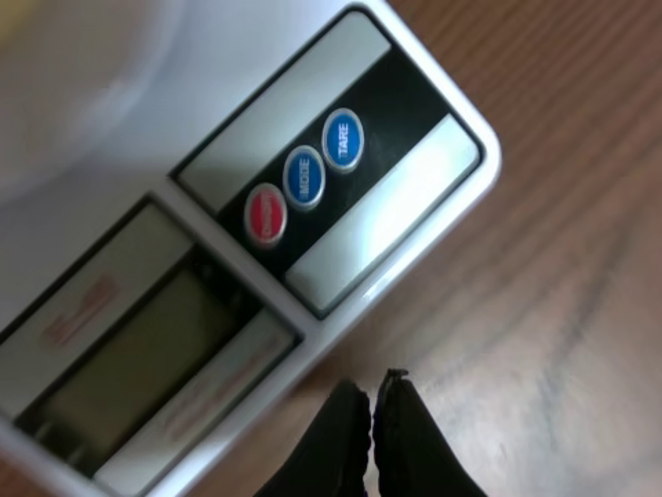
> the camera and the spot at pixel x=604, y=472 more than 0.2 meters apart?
No
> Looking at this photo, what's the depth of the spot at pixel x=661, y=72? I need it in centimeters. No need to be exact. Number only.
14
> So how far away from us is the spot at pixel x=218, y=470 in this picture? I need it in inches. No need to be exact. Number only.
6
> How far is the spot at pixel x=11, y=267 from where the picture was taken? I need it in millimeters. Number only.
118
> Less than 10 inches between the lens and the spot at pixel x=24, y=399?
Yes
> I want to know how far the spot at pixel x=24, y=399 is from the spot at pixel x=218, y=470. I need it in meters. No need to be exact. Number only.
0.06
